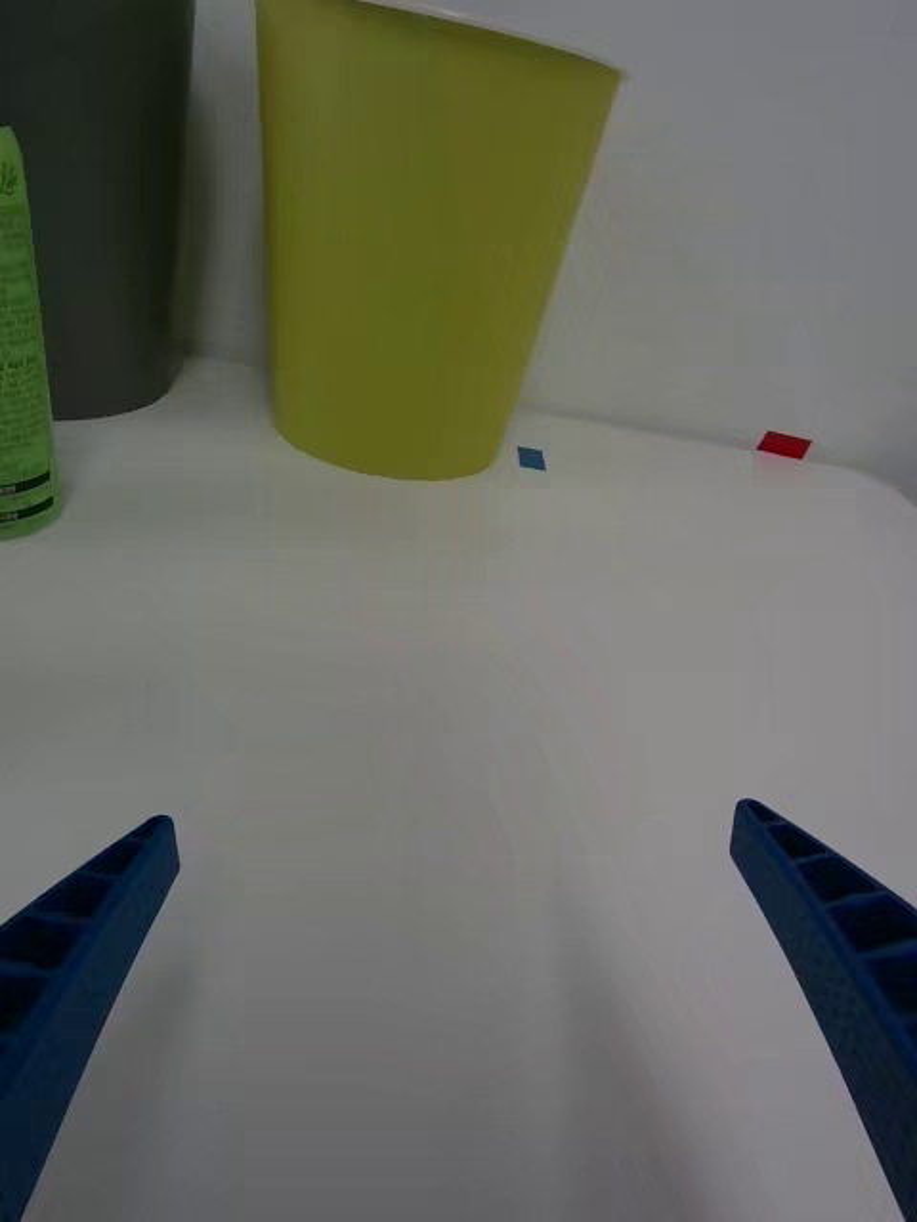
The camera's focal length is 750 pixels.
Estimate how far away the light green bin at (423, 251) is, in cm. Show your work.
Physical size ≈ 22.9 cm
Edges: (332, 463), (443, 20)
Size in the image = sqrt((443 - 332)^2 + (463 - 20)^2) = 457 px
Distance from the camera = focal length * physical size / size in the image = 750 * 22.9 / 457 = 37.6 cm
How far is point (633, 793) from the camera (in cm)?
27.8
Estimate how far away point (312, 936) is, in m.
0.208
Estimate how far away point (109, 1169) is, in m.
0.157
